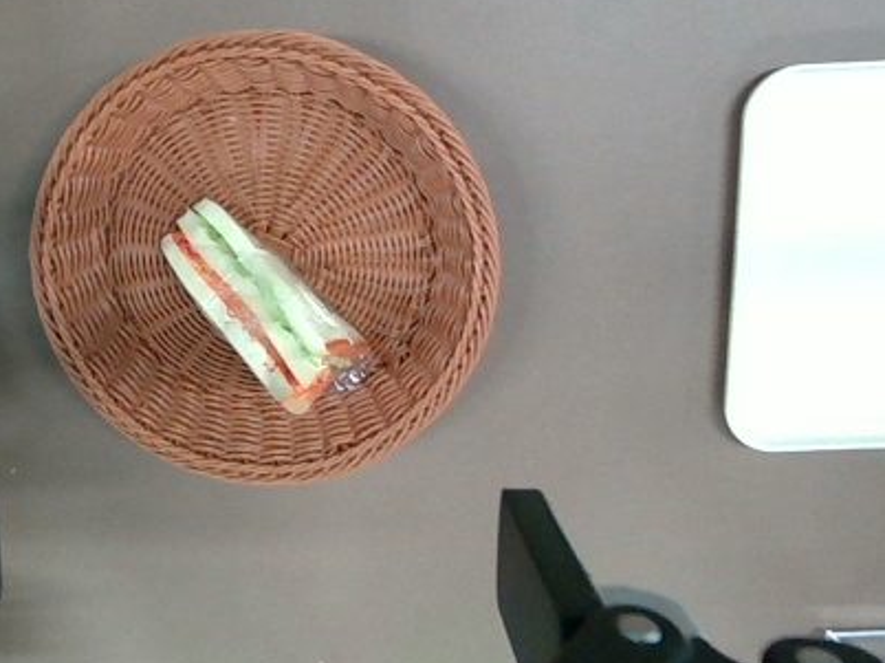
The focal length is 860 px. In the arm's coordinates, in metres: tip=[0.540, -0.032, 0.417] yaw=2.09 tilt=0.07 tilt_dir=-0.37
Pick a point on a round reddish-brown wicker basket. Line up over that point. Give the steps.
Round reddish-brown wicker basket: pixel (324, 150)
Going straight down, the gripper lands at: (330, 178)
Offset right in the picture ≈ -0.003 m
Offset up in the picture ≈ 0.018 m
Picture right, in the arm's axes = (cos(yaw), sin(yaw)) = (cos(2.09), sin(2.09)) = (-0.496, 0.868)
Picture up, in the arm's axes = (-sin(yaw), cos(yaw)) = (-0.868, -0.496)
Move = offset right * picture right + offset up * picture up = -0.003 * (-0.496, 0.868) + 0.018 * (-0.868, -0.496) = (-0.014, -0.012) m
Goal = tip + move = (0.540, -0.032) + (-0.014, -0.012) = (0.526, -0.044) m
Length of the move = sqrt((-0.014)^2 + (-0.012)^2) = 0.018 m
Lined up already (within 0.02 m)? 0.018 < 0.02, so yes
